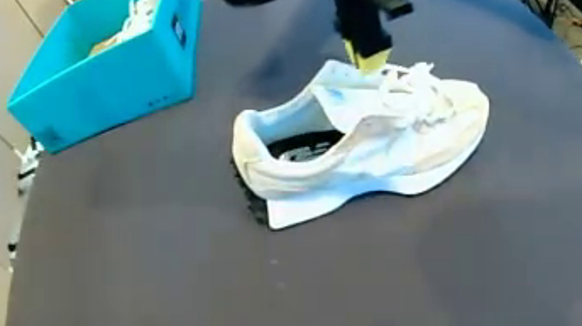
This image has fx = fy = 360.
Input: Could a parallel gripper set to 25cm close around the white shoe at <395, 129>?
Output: Yes.
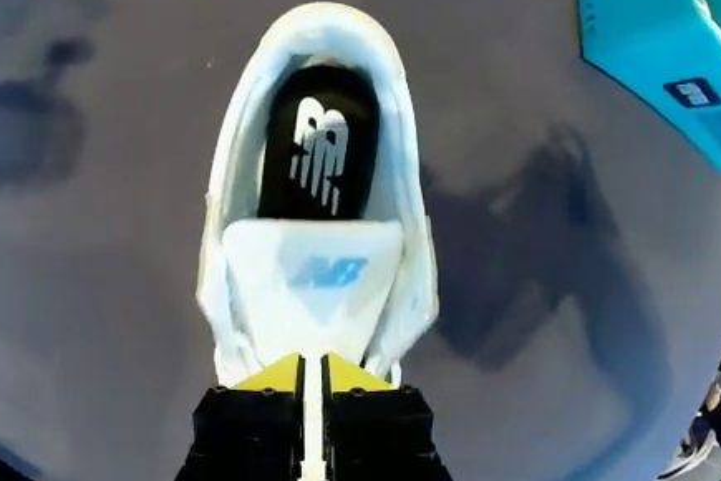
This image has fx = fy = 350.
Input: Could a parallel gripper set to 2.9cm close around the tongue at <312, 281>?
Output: No.
